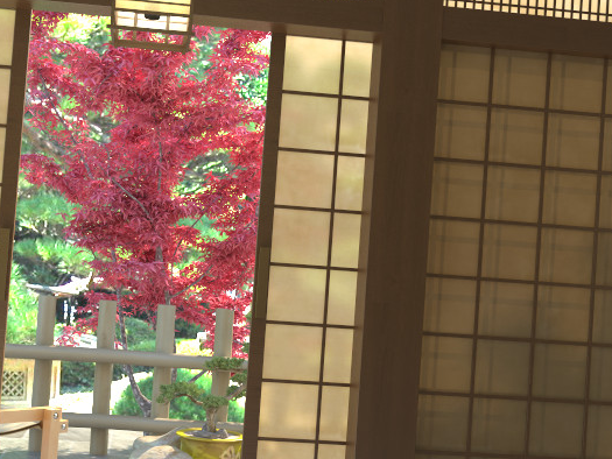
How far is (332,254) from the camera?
14.8 feet

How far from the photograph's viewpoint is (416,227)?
435 cm

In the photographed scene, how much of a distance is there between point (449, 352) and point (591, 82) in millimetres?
1339

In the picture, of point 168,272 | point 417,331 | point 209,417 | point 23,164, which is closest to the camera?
point 417,331

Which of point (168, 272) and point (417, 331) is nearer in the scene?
point (417, 331)

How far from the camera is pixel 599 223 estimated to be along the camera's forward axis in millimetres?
4580

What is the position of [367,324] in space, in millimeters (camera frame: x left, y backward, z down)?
(-255, -4311, 394)

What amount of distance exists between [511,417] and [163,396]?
255 centimetres

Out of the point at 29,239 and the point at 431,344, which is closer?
the point at 431,344

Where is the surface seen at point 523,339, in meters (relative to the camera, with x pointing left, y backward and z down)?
(-0.93, -4.50, 0.47)

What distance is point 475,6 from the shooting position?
14.8 ft

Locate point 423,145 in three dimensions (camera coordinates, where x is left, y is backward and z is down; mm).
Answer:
(-492, -4372, -355)

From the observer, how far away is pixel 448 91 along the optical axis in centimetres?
449

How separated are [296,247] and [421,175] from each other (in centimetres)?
62

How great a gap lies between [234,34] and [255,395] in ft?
15.6

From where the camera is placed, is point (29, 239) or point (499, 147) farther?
point (29, 239)

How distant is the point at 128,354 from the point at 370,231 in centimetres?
296

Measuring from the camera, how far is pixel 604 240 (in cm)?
458

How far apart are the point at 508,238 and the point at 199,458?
262 centimetres

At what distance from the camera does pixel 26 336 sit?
1013 cm

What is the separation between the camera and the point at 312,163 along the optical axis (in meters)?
4.50

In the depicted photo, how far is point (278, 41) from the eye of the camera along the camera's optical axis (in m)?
4.48

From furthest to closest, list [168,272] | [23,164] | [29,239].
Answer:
1. [29,239]
2. [168,272]
3. [23,164]
